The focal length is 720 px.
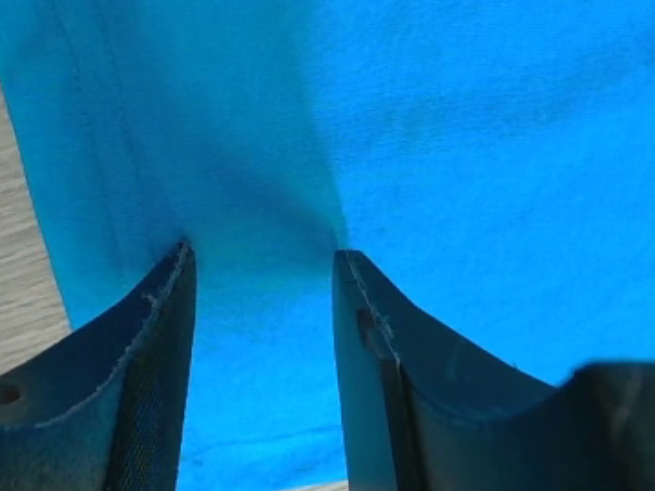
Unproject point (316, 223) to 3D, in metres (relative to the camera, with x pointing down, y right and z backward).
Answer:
(-0.005, -0.003, -0.155)

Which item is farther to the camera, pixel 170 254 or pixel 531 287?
pixel 531 287

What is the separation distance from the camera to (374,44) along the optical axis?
133 mm

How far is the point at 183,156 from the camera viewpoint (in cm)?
13.9

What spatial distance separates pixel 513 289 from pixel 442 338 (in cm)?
7.9

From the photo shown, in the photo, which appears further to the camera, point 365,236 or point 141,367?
point 365,236

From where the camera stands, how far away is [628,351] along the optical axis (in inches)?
7.50

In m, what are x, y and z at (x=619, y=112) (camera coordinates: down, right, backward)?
(-0.028, 0.061, -0.150)

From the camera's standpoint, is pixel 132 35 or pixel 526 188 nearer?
pixel 132 35

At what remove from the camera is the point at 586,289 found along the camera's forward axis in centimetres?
17.6

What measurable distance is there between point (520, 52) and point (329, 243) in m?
0.056

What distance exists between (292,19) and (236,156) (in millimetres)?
30

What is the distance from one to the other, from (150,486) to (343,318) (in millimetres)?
42

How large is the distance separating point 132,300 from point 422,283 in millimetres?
77

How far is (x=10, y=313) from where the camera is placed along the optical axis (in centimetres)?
15.2

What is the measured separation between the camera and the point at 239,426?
7.18 inches

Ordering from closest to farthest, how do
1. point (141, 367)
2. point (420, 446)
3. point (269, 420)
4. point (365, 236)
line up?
1. point (420, 446)
2. point (141, 367)
3. point (365, 236)
4. point (269, 420)

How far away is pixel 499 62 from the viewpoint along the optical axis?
139 mm

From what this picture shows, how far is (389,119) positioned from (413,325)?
0.179 ft

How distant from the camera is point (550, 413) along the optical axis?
43mm

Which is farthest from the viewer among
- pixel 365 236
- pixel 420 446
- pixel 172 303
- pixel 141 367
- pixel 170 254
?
pixel 365 236

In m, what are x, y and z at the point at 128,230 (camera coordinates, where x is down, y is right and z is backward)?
(-0.003, -0.041, -0.146)

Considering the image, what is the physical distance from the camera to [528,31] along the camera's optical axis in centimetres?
13.6
